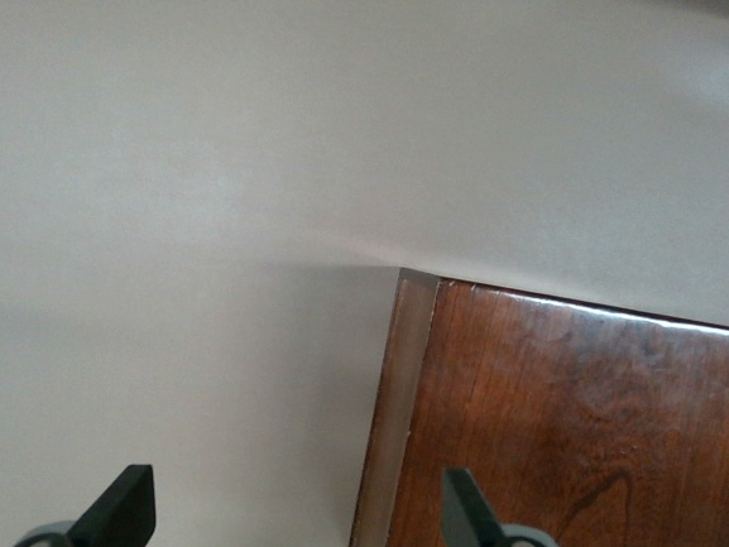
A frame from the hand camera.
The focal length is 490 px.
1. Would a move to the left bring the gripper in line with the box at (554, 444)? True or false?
false
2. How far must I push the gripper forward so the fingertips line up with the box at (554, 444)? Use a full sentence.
Along the tool axis, the box at (554, 444) sits beyond the tool tip by 18.2 cm.
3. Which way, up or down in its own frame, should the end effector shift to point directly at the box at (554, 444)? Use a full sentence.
In the tool frame, the vertical direction toward the box at (554, 444) is down.
